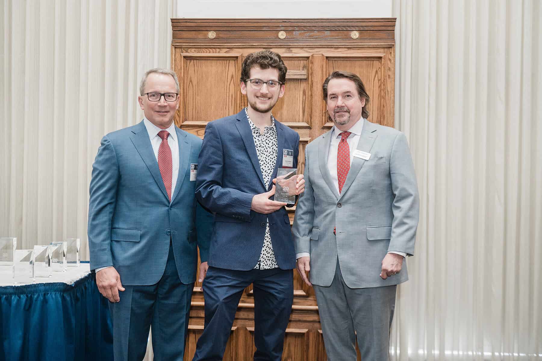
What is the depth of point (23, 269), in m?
2.248
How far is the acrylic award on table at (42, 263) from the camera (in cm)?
236.9
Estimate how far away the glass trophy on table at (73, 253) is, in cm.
259.8
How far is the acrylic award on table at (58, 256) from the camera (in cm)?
245.1
